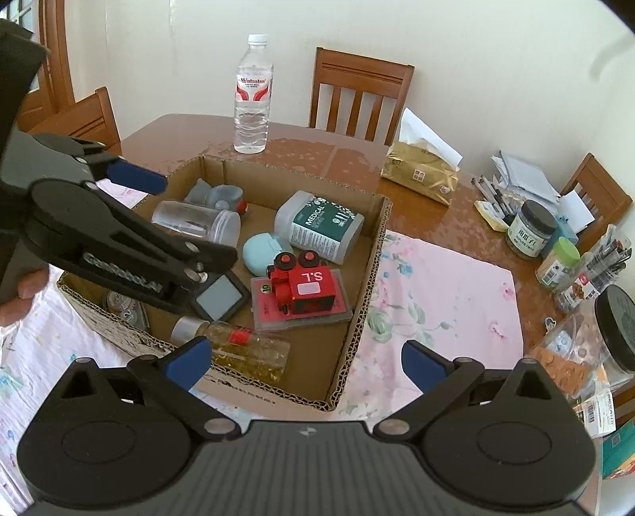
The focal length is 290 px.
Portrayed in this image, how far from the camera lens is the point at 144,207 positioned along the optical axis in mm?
281

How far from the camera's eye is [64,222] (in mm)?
81

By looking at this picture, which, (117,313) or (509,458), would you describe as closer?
(509,458)

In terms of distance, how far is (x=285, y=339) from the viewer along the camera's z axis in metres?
0.250

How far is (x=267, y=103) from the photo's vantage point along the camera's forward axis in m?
0.438

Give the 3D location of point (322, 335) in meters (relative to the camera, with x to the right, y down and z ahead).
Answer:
(0.013, 0.056, 0.259)

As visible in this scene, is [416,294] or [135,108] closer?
[416,294]

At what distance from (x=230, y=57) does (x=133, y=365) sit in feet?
4.627

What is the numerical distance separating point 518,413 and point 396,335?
0.237 metres

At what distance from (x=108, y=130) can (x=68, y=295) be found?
54.1 centimetres

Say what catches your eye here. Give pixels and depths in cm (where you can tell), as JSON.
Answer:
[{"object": "glitter bottle", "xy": [242, 347], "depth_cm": 19.9}, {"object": "cardboard box", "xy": [369, 254]}, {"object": "light blue case", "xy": [260, 250], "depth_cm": 29.4}, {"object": "red toy train", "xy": [308, 284], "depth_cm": 24.2}, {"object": "timer", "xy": [220, 296], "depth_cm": 24.8}, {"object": "clear jar", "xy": [197, 218]}]

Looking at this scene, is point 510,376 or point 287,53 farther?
point 287,53

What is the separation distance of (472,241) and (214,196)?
36.9 centimetres

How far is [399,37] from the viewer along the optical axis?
2.732 ft

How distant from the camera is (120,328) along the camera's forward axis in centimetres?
18.0

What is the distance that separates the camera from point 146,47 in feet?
3.346

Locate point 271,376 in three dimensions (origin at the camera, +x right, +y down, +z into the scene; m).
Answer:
(-0.025, 0.072, 0.195)

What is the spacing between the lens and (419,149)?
44.8 cm
